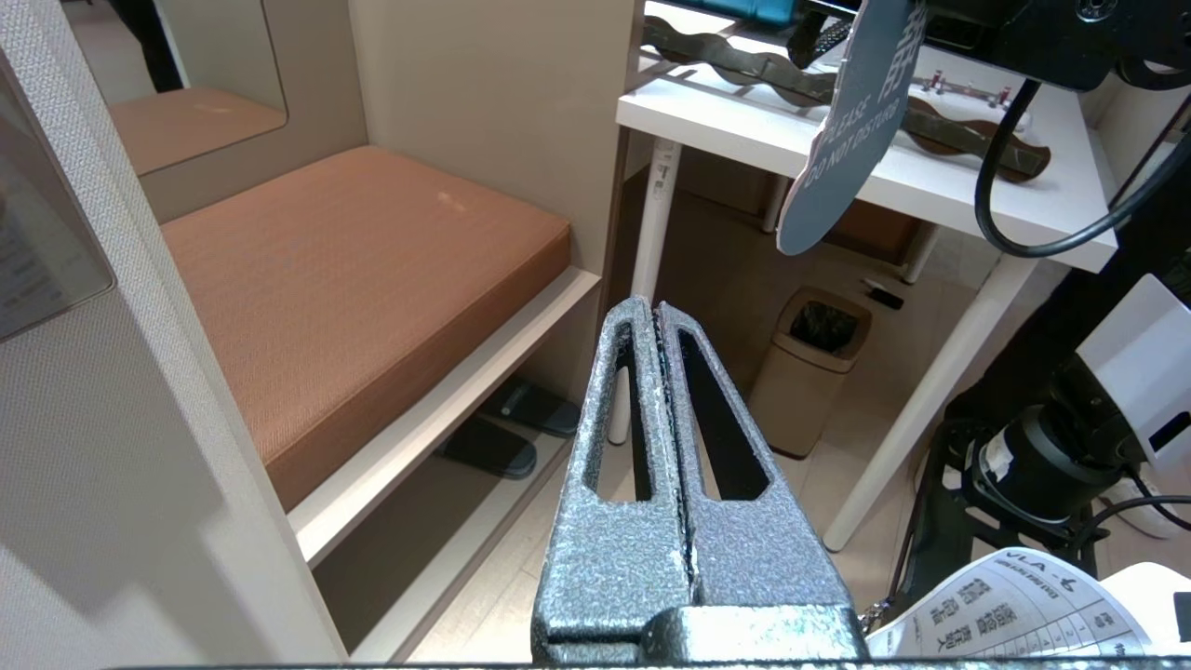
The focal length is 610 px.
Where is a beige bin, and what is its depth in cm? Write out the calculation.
Pixel: (804, 370)
Edge pixels: (767, 354), (838, 388)
Span in the image = √((838 - 767)² + (388 - 354)²) = 79 px
Real span ≈ 14.6 cm
Depth = focal length × real span / span in the image = 610 × 14.6 / 79 = 112.7 cm
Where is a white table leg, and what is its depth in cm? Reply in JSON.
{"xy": [1010, 273], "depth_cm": 74.3}
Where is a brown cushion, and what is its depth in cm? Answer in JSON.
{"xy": [361, 266], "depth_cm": 78.8}
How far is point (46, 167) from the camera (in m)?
0.199
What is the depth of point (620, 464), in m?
1.221
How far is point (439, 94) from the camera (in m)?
0.953
